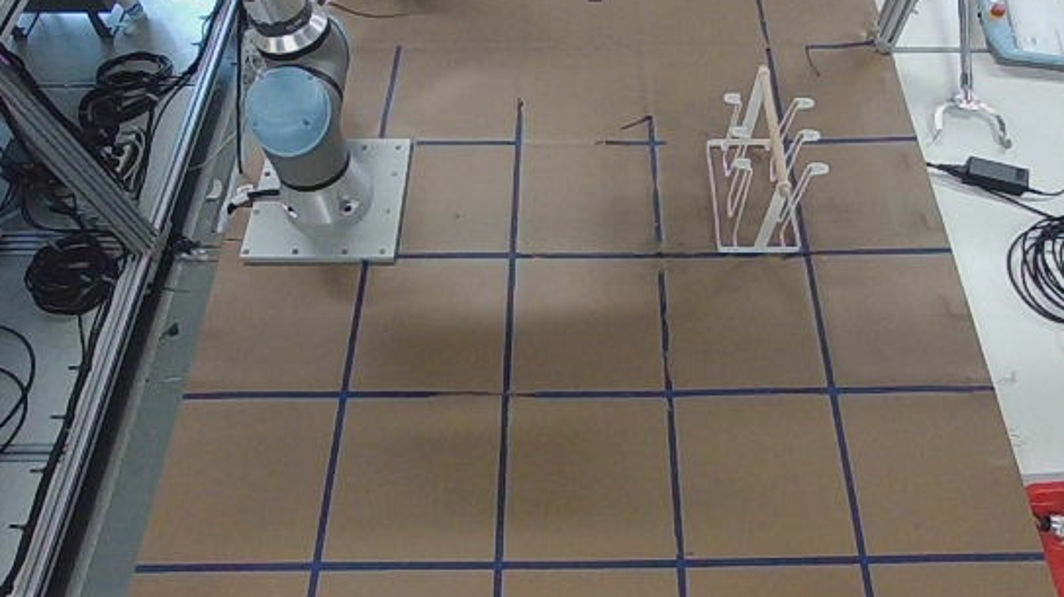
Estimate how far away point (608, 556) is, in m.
0.95
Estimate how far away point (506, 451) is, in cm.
102.1
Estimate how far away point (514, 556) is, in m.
0.95
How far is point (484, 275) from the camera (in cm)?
116.3
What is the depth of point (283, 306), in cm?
114.1
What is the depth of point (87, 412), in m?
1.75
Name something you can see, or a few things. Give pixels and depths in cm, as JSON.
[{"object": "black power adapter", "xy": [986, 169], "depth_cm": 133.0}, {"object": "teach pendant tablet", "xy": [1033, 20], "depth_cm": 151.9}]
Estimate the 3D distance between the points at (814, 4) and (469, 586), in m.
1.27
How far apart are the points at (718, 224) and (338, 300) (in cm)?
62.9
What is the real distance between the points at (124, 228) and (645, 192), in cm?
146.5
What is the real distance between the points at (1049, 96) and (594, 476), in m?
1.21
